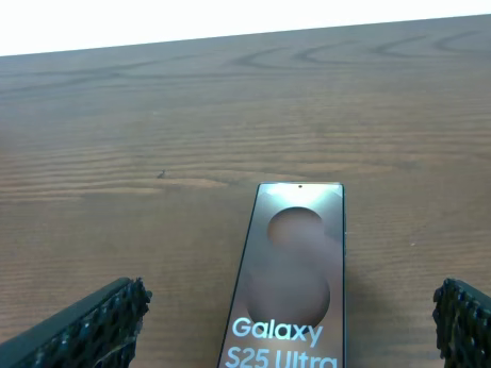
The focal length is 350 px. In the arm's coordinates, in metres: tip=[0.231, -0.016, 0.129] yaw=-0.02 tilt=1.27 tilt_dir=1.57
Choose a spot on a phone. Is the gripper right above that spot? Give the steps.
Phone: pixel (285, 332)
Spot straight below the gripper: below the picture
Gap right in the picture ≈ -0.010 m
Gap up in the picture ≈ 0.043 m
Picture right, in the arm's axes = (cos(yaw), sin(yaw)) = (cos(-0.02), sin(-0.02)) = (1.000, -0.020)
Picture up, in the arm's axes = (-sin(yaw), cos(yaw)) = (0.020, 1.000)
Move = gap right × picture right + gap up × picture up = -0.010 × (1.000, -0.020) + 0.043 × (0.020, 1.000) = (-0.009, 0.043) m
Goal = tip + move = (0.231, -0.016) + (-0.009, 0.043) = (0.222, 0.027) m
Length of the move = √((-0.009)² + 0.043²) = 0.044 m
Lined up (within 0.02 m)? 0.044 ≥ 0.02, so no
